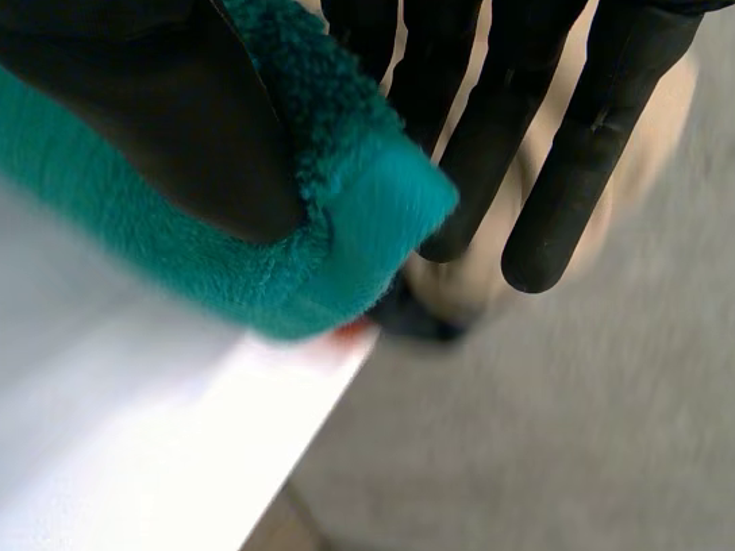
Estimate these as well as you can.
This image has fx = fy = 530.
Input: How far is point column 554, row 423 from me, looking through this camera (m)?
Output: Around 0.832 meters.
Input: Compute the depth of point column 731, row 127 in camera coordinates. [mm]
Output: It's roughly 554 millimeters from the lens.
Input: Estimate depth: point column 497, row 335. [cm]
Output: The depth is 79.5 centimeters.
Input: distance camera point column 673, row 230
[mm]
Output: That's 625 millimeters.
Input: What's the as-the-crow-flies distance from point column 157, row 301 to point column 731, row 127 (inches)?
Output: It's about 23.5 inches.
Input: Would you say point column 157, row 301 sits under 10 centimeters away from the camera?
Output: No
